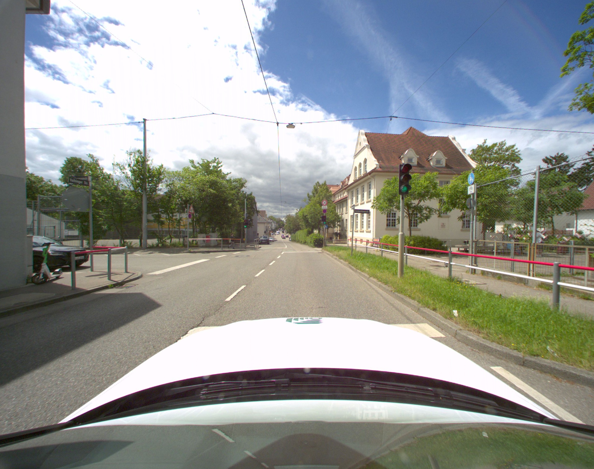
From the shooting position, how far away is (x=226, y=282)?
7211 mm

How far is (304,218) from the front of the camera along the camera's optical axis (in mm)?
32761

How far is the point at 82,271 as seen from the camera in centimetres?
974

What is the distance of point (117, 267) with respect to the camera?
1057 centimetres

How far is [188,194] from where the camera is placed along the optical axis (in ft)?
73.0

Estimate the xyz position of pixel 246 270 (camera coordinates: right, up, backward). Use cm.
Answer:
(-233, -158, -941)

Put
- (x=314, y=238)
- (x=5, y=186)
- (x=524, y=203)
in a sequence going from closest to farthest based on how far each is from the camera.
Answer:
(x=5, y=186)
(x=524, y=203)
(x=314, y=238)

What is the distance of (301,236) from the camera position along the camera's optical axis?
1496 inches

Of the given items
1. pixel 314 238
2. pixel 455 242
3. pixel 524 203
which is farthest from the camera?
pixel 455 242

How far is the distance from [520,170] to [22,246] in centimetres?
4561

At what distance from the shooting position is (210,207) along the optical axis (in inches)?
1063

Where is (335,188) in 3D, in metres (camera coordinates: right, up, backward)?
(9.98, 12.90, -65.18)

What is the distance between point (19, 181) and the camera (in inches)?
238

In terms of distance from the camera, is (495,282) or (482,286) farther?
(495,282)

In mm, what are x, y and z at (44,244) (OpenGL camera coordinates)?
(-7439, -324, -6451)

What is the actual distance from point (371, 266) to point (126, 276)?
894cm

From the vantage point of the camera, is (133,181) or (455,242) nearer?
(133,181)

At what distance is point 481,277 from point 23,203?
1383cm

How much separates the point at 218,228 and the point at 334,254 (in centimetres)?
2304

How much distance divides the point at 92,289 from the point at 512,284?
11719mm

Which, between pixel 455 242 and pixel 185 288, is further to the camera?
pixel 455 242

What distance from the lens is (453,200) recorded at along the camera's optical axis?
17.1m

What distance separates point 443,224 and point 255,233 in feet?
177
